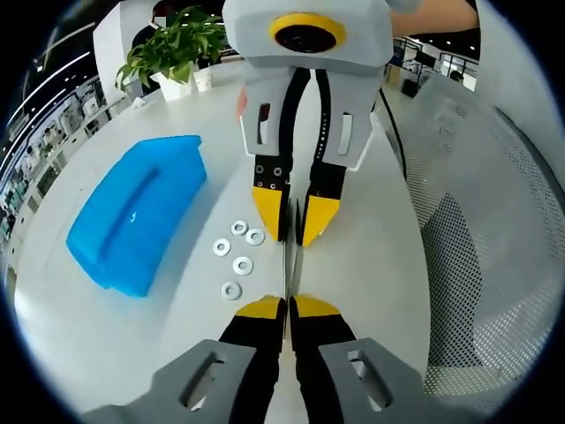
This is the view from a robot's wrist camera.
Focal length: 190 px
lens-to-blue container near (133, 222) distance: 4.1 inches
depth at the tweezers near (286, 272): 5.3 inches
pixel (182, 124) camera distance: 12.4 inches
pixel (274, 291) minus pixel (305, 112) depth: -7.4 inches
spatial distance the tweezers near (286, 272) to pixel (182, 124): 14.3 inches
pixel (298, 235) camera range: 5.8 inches
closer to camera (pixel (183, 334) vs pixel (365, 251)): pixel (183, 334)
